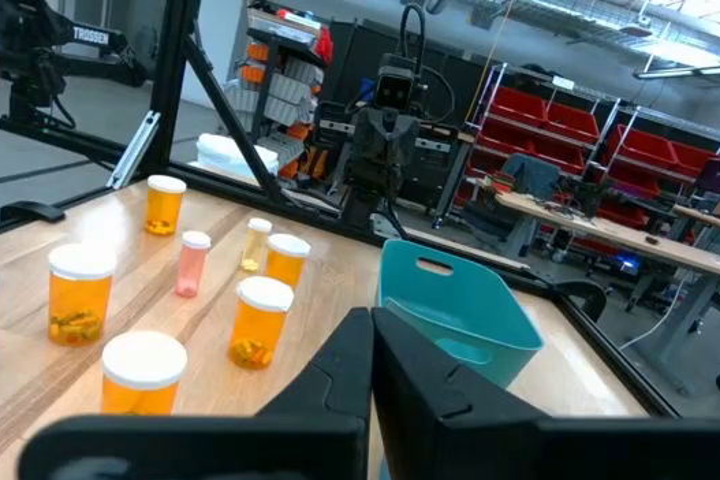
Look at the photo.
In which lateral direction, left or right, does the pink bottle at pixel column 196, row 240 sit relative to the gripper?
Easy: left.

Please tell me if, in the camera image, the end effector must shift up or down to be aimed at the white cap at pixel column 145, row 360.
I'd say down.

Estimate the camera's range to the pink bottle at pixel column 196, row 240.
I'd say 42.1 cm.

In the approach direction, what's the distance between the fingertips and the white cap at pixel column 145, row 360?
The white cap at pixel column 145, row 360 is 11.0 cm ahead.

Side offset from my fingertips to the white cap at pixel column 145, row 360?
It comes to 11.0 cm to the left.

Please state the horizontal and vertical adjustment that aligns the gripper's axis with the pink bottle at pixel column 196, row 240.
Move 13.4 cm to the left and 8.5 cm down.

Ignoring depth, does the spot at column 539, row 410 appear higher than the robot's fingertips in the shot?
No.

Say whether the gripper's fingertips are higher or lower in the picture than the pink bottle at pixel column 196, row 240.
In the picture, the gripper's fingertips appear lower than the pink bottle at pixel column 196, row 240.

